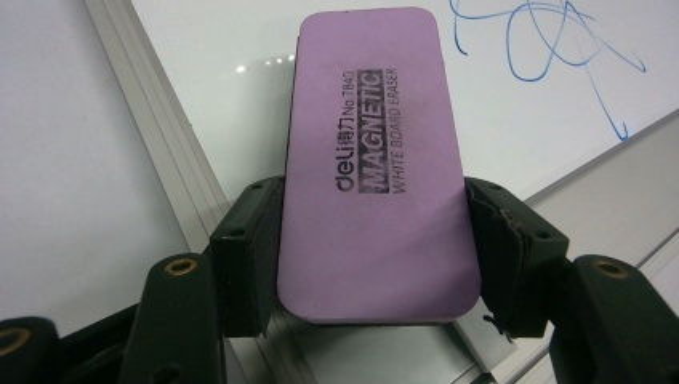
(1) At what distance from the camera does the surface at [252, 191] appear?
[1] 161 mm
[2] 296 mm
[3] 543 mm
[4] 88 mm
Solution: 4
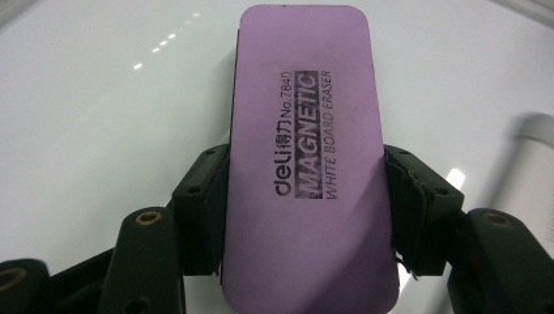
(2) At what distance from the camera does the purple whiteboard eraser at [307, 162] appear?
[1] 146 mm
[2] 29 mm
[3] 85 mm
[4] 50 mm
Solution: 3
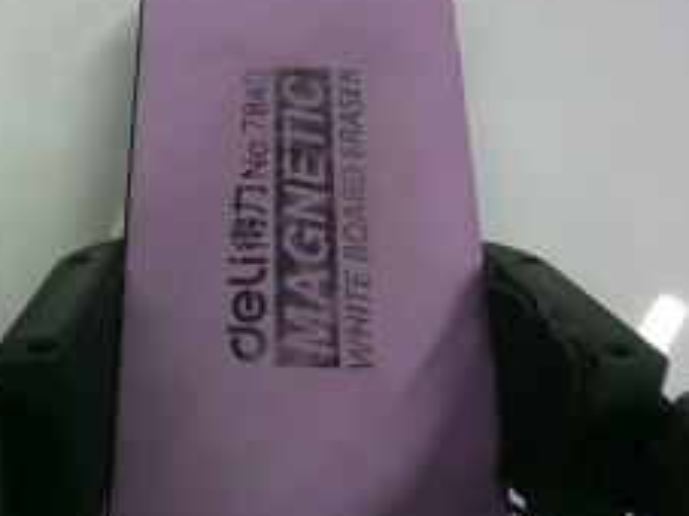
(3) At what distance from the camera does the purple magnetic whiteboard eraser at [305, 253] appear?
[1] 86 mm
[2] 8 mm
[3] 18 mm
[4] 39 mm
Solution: 1
